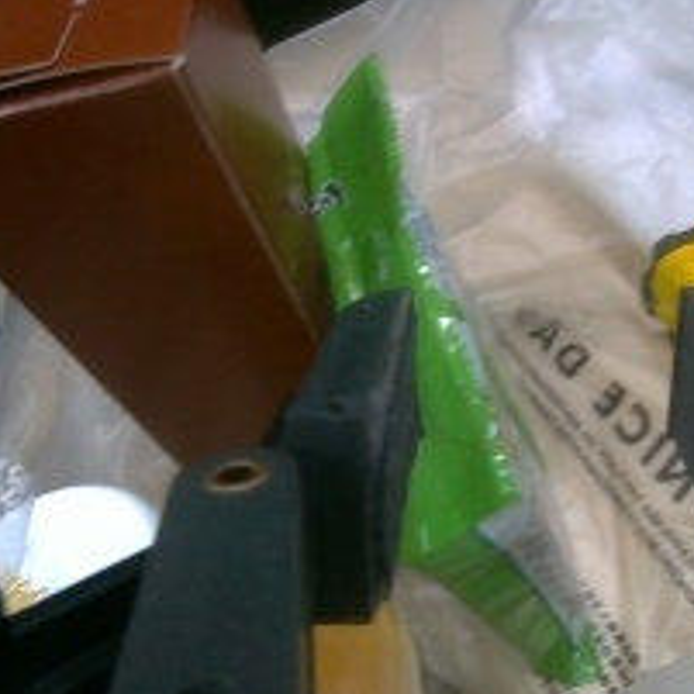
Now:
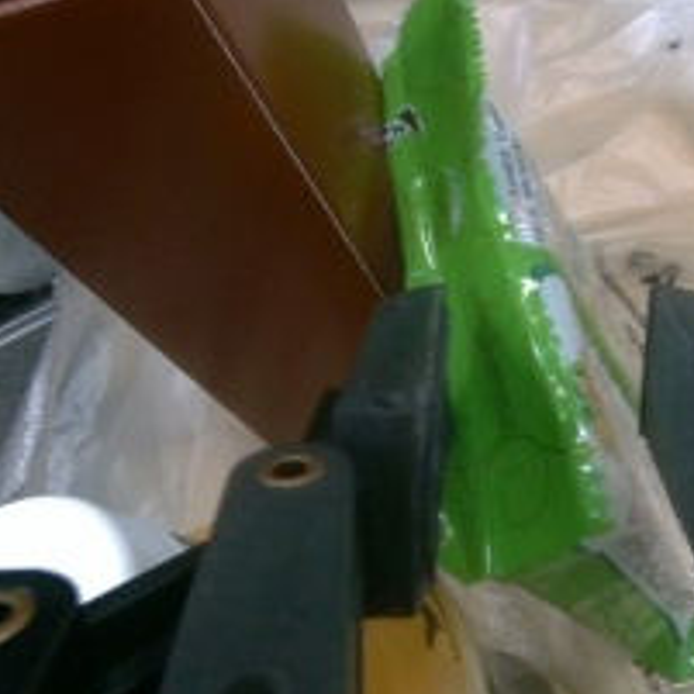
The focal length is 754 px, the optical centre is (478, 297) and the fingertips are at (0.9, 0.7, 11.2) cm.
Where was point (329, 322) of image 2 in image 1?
[249, 378]
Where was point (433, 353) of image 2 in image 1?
[395, 357]
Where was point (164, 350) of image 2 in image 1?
[110, 391]
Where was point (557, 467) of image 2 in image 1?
[470, 470]
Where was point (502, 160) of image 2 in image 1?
[415, 227]
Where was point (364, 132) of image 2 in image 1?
[295, 202]
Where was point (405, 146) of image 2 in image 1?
[332, 214]
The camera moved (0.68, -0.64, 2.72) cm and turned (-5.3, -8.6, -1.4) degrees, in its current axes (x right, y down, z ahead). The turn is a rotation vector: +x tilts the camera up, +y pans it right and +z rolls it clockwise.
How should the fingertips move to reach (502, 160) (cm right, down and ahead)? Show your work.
Match in image 1: (415, 227)
Lens distortion: small
With the camera's turn undone = (415, 227) rotated by (5.3, 8.6, 1.4) degrees = (531, 156)
Shift in x = 531 - 502 = 29 px
Pixels from centre = 531 - 478 = 53 px
Depth = (focal length * move right - pixels from centre * move ahead) / shift = (754 * 0.68 - 53 * 2.72) / 29 = (512.72 - 144.16) / 29 = 368.56 / 29 = 12.7 cm
Right of the camera = (x - centre x) * depth / focal length = (502 - 478) * 12.7 / 754 = 0.4 cm
Down from the camera = (y - centre y) * depth / focal length = (160 - 297) * 12.7 / 754 = -2.3 cm
From the fingertips = (right, down, depth) - fingertips = (0.4, -2.3, 12.7) - (0.9, 0.7, 11.2) = (-0.5, -3.0, 1.5) cm
Between the fingers? no
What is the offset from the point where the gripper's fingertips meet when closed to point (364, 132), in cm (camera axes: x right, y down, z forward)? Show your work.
Match in image 1: (295, 202)
Lens distortion: small
With the camera's turn undone = (295, 202) rotated by (5.3, 8.6, 1.4) degrees = (413, 130)
Shift in x = 413 - 364 = 49 px
Pixels from centre = 413 - 478 = -65 px
Depth = (focal length * move right - pixels from centre * move ahead) / shift = (754 * 0.68 - (-65) * 2.72) / 49 = (512.72 - (-176.8)) / 49 = 689.52 / 49 = 14.1 cm
Right of the camera = (x - centre x) * depth / focal length = (364 - 478) * 14.1 / 754 = -2.1 cm
Down from the camera = (y - centre y) * depth / focal length = (132 - 297) * 14.1 / 754 = -3.1 cm
From the fingertips = (right, down, depth) - fingertips = (-2.1, -3.1, 14.1) - (0.9, 0.7, 11.2) = (-3.0, -3.8, 2.9) cm
Between the fingers? no
